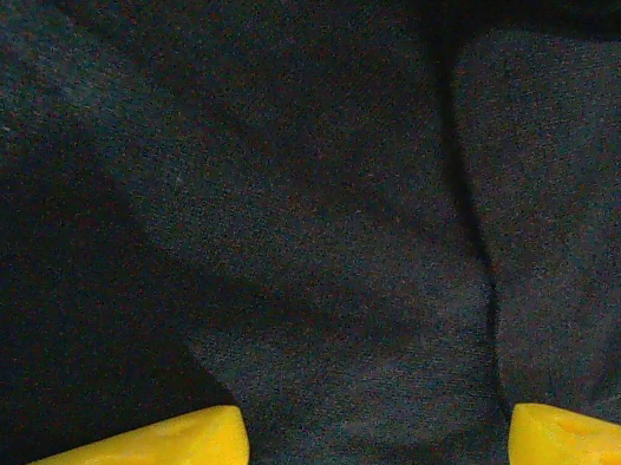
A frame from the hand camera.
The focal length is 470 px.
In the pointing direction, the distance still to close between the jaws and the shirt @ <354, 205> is 1.6cm.
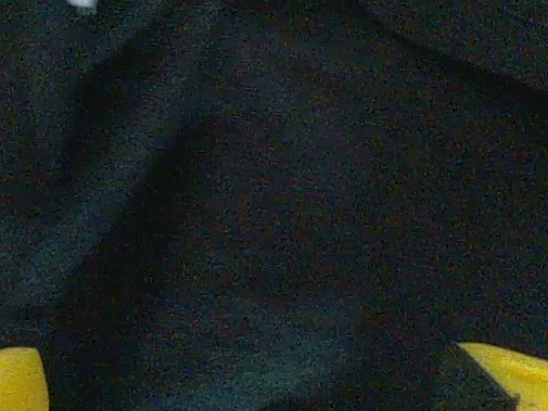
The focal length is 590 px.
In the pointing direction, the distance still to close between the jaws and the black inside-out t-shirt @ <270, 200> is 4.4cm.
